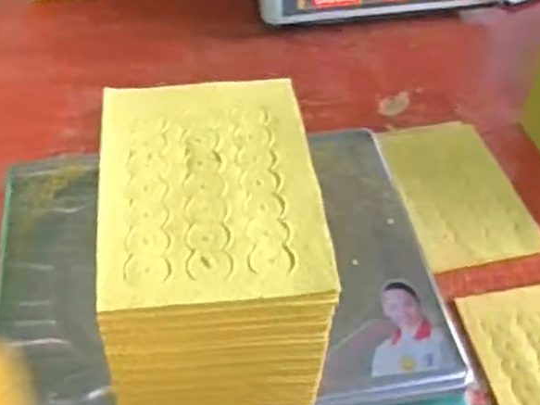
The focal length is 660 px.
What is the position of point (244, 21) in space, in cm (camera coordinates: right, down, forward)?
(-3.0, -22.0, 79.6)

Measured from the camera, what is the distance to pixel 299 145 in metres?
0.389

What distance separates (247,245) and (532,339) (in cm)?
31.8

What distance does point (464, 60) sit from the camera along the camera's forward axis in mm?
792

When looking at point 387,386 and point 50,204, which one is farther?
point 50,204

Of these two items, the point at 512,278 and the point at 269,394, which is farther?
the point at 512,278

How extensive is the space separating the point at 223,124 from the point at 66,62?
416mm

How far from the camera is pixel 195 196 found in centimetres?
36.2

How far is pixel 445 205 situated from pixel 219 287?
353 mm

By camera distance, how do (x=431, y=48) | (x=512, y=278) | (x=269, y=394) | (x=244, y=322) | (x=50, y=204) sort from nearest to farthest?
1. (x=244, y=322)
2. (x=269, y=394)
3. (x=50, y=204)
4. (x=512, y=278)
5. (x=431, y=48)

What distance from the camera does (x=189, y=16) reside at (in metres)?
0.804

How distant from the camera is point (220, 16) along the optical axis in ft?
2.633

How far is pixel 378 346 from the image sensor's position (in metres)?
0.430

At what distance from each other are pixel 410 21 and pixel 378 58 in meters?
0.103

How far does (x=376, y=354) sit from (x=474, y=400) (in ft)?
0.474

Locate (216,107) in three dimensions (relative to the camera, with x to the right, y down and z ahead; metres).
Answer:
(-0.033, -0.058, 0.405)

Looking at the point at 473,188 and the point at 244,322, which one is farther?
the point at 473,188

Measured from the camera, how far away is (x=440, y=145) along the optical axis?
0.660 metres

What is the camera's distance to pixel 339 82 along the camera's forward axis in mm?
731

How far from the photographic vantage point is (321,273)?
1.090ft

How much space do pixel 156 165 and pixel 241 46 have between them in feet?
1.393

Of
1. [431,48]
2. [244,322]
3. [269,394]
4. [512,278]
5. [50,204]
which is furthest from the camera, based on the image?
[431,48]

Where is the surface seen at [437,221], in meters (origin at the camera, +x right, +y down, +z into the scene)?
(0.154, 0.017, 0.614)
